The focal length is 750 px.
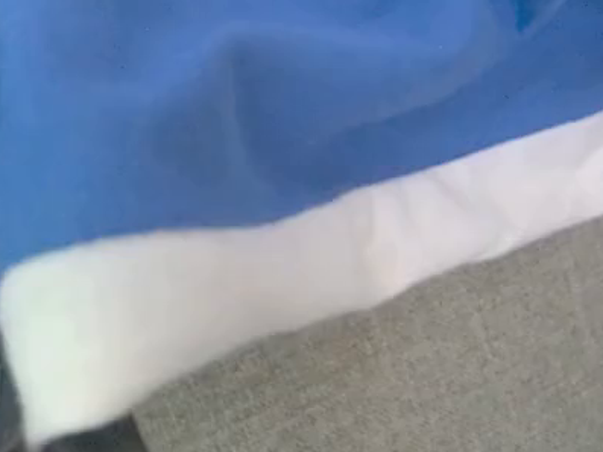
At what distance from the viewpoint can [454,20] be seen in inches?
5.33

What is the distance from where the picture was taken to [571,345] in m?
0.16

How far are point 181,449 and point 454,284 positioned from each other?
5.9cm

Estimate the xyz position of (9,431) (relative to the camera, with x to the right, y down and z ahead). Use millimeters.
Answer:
(-29, 21, 72)

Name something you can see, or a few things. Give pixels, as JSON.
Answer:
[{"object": "white band", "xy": [386, 240]}]

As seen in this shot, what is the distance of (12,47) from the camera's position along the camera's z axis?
0.309ft

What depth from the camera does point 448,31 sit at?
13.4 centimetres

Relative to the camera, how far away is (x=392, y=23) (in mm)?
132

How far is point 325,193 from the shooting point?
132 millimetres

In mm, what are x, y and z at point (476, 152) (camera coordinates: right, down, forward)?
(30, -14, 152)

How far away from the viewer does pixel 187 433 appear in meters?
0.12

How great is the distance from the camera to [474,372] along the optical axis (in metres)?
0.15

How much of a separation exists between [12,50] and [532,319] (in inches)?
4.29
